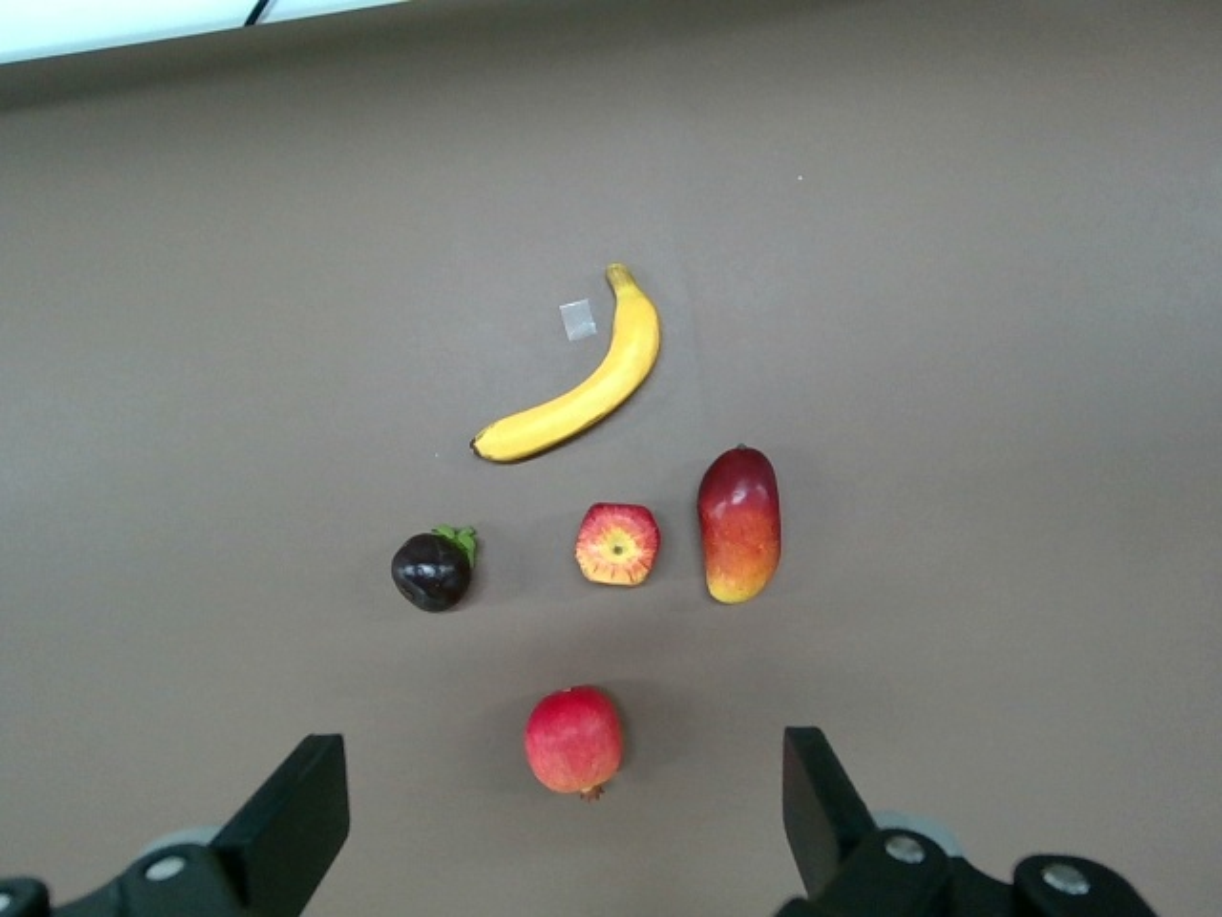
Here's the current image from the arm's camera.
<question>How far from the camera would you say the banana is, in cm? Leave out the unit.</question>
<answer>57.9</answer>
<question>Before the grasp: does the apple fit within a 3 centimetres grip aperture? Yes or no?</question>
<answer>No.</answer>
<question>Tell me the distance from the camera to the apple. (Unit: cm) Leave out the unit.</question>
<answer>55.7</answer>
